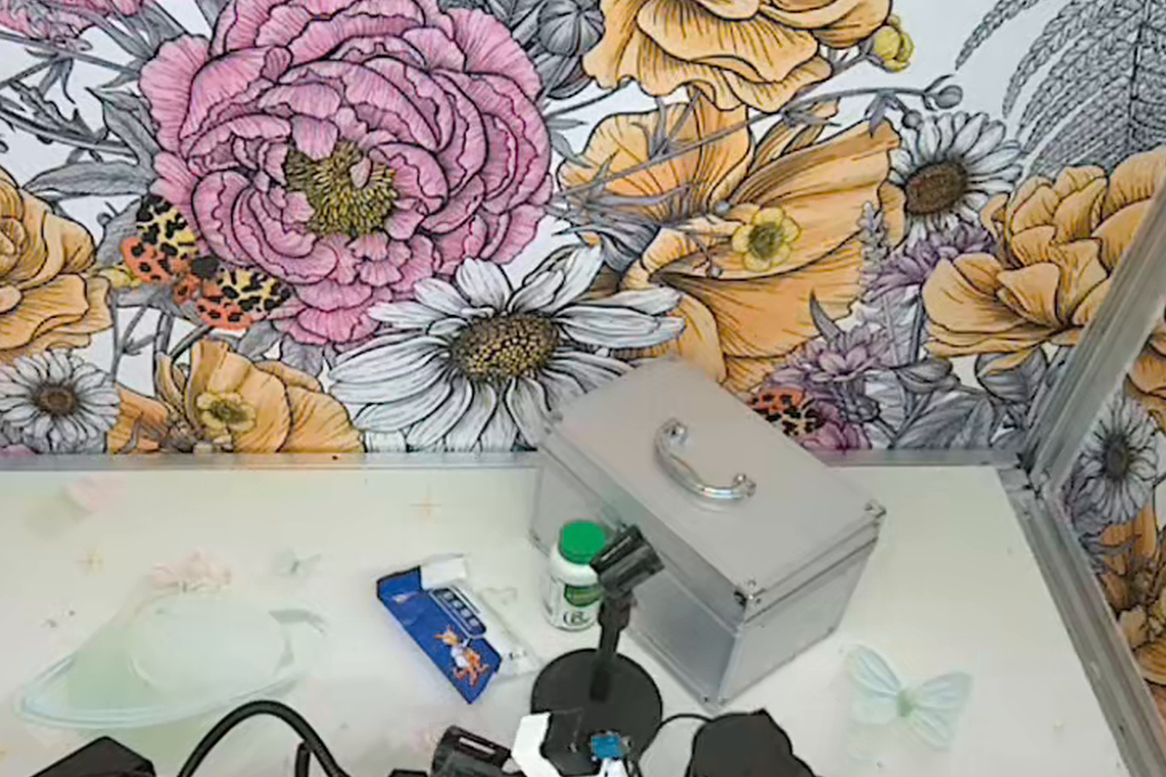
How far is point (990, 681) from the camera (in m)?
1.07
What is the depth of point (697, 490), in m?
1.00
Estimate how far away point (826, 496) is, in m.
1.00
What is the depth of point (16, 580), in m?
1.15
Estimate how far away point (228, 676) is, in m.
1.08
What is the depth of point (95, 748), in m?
0.63
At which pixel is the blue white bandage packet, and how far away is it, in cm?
(436, 601), 107.9 cm
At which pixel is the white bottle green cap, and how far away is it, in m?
(570, 598), 1.072 m
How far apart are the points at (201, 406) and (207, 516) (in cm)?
11.3
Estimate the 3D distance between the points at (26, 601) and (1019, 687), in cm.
89.5
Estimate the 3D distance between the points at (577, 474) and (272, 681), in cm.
31.9
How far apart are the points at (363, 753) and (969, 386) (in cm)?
70.7
